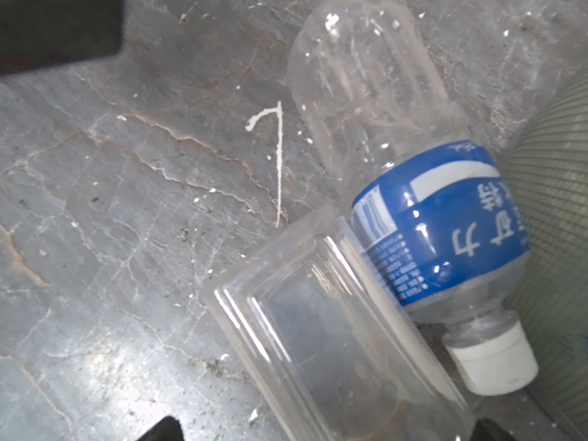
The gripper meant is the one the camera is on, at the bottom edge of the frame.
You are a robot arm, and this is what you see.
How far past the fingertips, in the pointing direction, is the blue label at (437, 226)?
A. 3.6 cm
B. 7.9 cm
A. 3.6 cm
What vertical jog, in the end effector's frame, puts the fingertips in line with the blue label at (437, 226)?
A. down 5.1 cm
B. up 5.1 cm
B. up 5.1 cm
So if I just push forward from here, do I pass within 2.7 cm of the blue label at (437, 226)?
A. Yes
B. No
B. No
